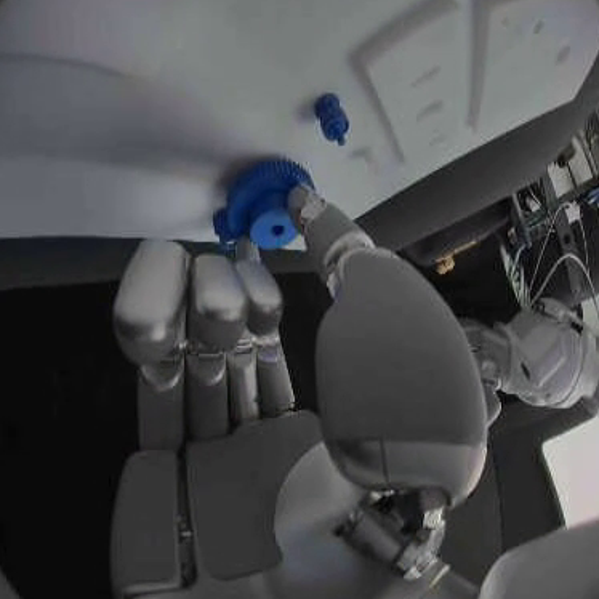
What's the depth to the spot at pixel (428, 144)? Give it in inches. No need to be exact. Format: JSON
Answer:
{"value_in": 5}
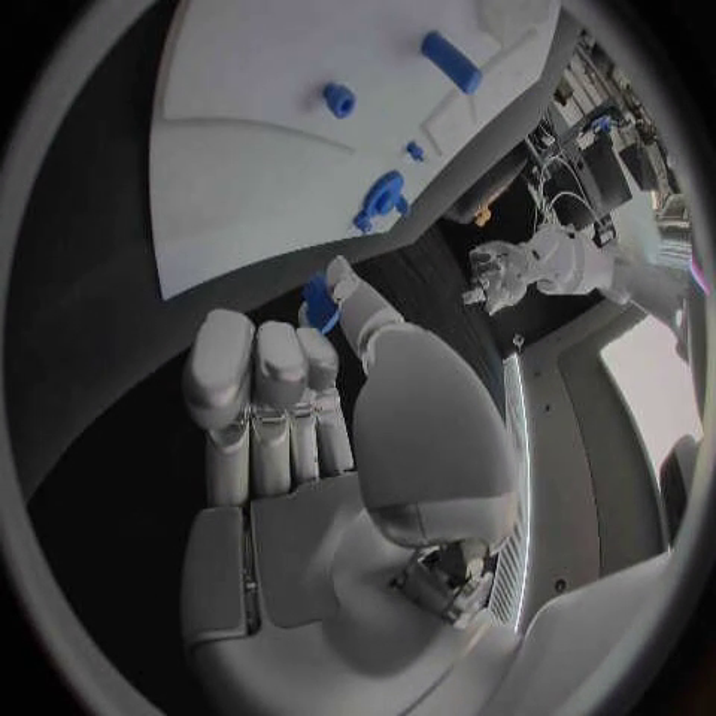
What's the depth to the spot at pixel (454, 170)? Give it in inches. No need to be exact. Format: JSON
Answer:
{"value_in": 13}
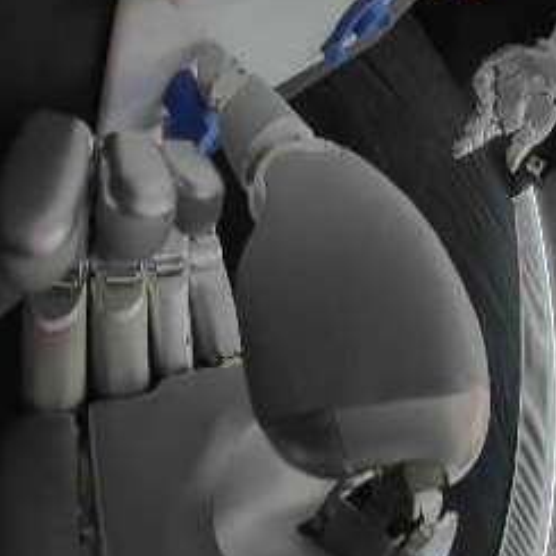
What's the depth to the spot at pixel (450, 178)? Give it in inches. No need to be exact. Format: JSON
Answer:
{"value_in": 59}
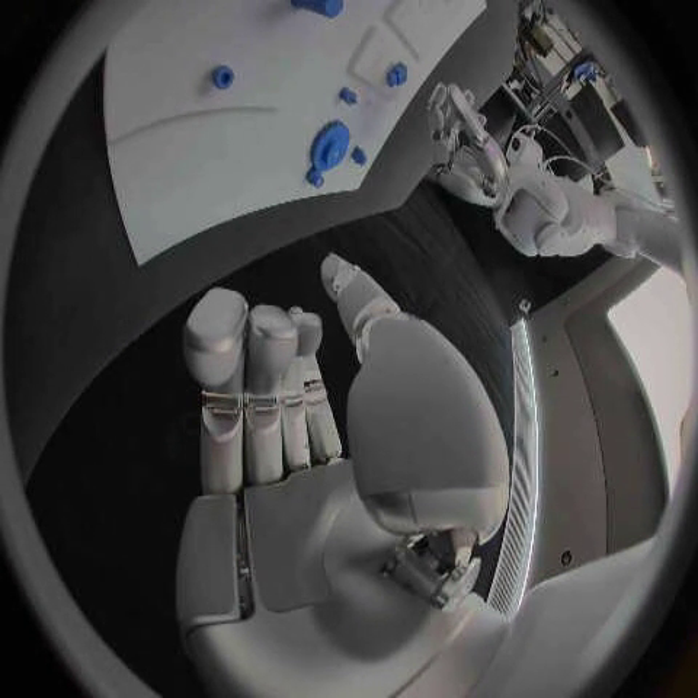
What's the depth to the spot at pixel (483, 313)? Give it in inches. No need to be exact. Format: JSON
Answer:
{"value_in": 64}
